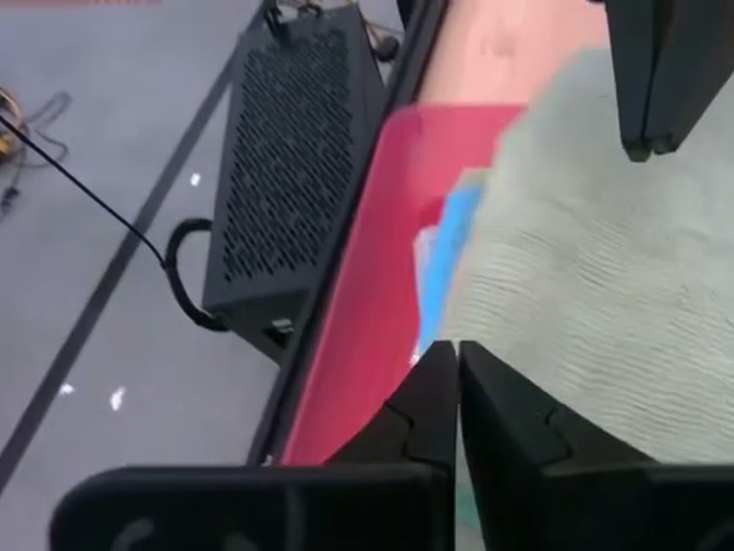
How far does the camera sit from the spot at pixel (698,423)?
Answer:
Around 0.4 feet.
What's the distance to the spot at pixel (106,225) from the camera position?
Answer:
I'd say 5.6 feet.
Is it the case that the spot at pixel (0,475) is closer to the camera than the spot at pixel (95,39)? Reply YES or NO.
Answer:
YES
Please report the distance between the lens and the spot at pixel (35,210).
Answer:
I'd say 6.1 feet.
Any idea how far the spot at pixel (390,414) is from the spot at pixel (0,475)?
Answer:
5.5 feet or so.
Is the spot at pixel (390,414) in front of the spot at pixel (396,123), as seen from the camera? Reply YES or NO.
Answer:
YES
